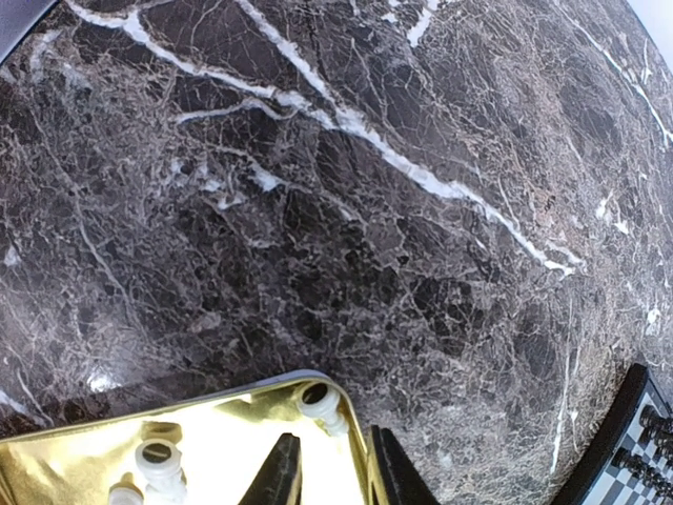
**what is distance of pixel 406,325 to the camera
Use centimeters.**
14.1 cm

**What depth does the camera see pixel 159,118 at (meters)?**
0.116 m

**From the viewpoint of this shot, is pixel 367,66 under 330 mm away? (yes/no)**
Yes

